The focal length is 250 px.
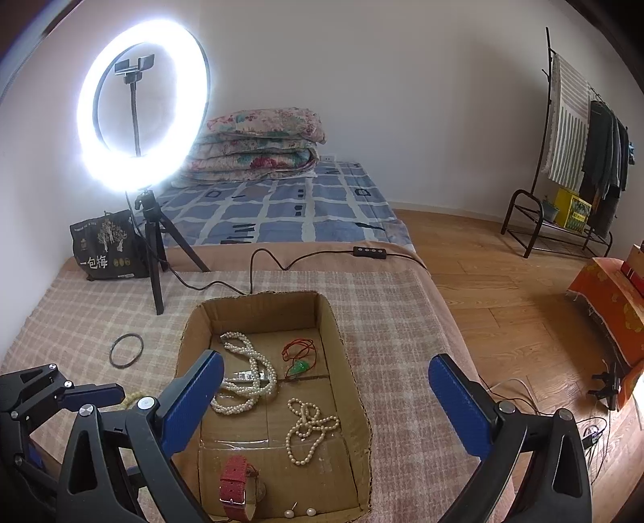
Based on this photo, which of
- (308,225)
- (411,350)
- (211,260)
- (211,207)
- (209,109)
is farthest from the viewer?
(209,109)

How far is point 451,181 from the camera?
1462 mm

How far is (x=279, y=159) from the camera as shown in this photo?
0.962 metres

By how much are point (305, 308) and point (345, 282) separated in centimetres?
12.6

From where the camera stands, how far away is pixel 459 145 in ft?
4.259

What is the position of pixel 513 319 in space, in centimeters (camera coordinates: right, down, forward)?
(78.4, 16.5, 79.4)

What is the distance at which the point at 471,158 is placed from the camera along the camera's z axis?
52.79 inches

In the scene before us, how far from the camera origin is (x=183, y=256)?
1.599 ft

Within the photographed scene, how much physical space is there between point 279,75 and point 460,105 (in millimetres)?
1136

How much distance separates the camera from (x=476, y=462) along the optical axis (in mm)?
173

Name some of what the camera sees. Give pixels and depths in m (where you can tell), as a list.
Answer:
- black snack bag [106, 244]
- red-strap watch [235, 486]
- dark bangle [127, 350]
- green pendant [299, 357]: 0.296 m
- thick twisted pearl necklace [246, 382]
- shallow cardboard box [350, 386]: 0.217 m

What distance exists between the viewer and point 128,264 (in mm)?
397

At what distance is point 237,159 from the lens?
0.941 metres

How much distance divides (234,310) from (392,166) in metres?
1.465

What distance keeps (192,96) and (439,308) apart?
48.4 centimetres

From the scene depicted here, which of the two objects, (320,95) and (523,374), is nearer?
(523,374)

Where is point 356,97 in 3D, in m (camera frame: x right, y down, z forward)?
(0.189, -1.065, 1.161)

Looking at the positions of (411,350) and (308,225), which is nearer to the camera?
(411,350)
